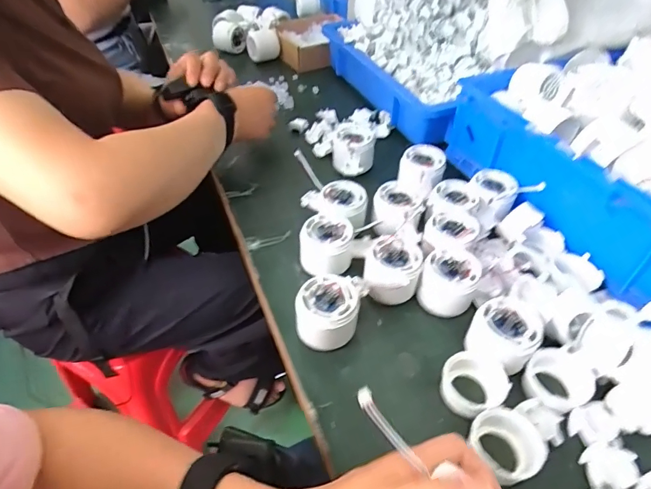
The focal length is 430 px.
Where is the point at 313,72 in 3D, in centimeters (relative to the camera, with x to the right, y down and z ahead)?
(-2.4, -35.6, 89.0)

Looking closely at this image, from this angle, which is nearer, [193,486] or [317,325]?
[193,486]

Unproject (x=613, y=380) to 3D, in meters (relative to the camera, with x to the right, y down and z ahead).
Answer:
(0.254, 0.120, 0.379)

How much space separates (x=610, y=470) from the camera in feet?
1.143

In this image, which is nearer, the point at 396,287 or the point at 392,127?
the point at 396,287

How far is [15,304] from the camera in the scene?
1.991ft

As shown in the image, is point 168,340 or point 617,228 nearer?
point 617,228

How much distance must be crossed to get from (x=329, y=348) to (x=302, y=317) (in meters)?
0.048

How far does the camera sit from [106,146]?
40.4cm

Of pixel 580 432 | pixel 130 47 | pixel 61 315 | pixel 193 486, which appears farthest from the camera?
pixel 130 47

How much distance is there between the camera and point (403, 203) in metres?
0.519

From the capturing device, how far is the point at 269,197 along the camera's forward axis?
0.591 meters

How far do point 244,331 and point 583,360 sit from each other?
49.1cm

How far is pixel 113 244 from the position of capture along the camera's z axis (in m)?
0.637

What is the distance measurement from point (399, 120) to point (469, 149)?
139mm

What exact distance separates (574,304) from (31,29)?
0.682 m

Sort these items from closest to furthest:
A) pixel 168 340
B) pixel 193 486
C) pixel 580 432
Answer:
1. pixel 193 486
2. pixel 580 432
3. pixel 168 340

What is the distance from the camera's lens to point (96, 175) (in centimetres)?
38.5

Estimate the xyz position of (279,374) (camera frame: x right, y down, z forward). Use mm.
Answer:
(-96, 273, 905)

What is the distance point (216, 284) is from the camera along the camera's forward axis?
66.9cm

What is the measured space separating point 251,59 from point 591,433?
0.879 meters

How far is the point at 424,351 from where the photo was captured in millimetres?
421

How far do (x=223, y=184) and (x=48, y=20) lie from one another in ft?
1.003
